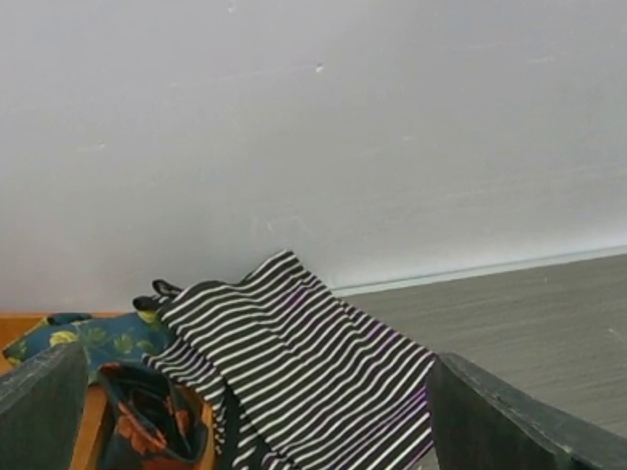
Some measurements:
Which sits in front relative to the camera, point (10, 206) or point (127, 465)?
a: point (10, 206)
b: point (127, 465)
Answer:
b
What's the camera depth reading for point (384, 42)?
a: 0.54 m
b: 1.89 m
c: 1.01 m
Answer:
a
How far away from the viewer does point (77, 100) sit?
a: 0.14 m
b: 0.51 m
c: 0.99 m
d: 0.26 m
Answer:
b
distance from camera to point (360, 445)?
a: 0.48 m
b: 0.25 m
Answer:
a
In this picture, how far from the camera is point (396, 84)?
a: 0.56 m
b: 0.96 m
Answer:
a
